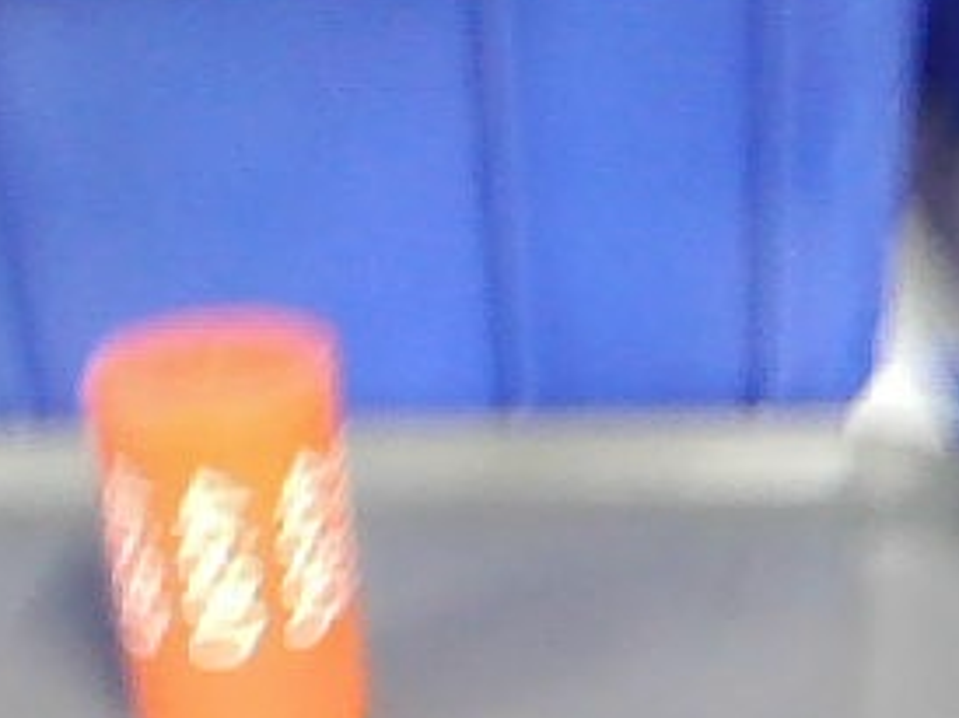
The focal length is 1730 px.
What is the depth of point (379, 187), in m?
0.456
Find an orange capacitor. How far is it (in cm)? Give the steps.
Location: (211, 408)
Endpoints: (111, 557), (352, 535)
Size in pixels = √((352 − 111)² + (557 − 535)²) = 242 px
Actual size ≈ 4.8 cm
Distance from the camera = focal length × actual size / size in pixels = 1730 × 4.8 / 242 = 34.3 cm
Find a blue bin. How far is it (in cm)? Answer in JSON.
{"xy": [509, 85], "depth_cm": 43.7}
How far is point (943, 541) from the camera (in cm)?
42.0
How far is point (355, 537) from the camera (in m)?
0.439
